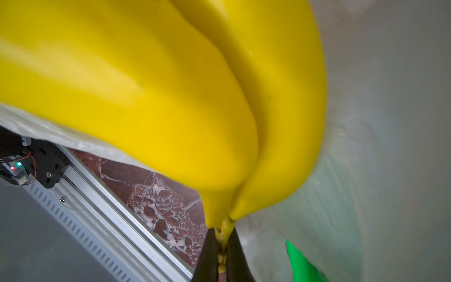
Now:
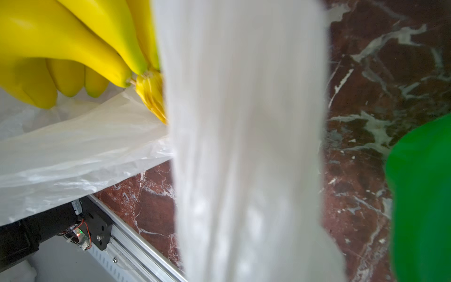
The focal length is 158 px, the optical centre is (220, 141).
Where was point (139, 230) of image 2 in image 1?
[102, 175]
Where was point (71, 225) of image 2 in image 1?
[11, 155]
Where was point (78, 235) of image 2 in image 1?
[13, 168]
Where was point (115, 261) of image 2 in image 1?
[63, 200]
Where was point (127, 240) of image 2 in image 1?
[82, 182]
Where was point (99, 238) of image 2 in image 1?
[49, 175]
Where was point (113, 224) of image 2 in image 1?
[70, 165]
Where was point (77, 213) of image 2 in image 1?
[24, 144]
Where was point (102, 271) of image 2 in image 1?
[38, 209]
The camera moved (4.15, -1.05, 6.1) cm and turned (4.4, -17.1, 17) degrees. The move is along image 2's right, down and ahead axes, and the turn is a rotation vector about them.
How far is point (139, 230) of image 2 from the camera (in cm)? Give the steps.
Match in image 1: (102, 175)
Lens distortion: small, but non-square pixels can throw off triangulation
Estimated depth: about 26.4 cm
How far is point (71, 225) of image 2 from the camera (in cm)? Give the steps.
Match in image 1: (11, 155)
Lens distortion: small, but non-square pixels can throw off triangulation
Estimated depth: about 30.4 cm
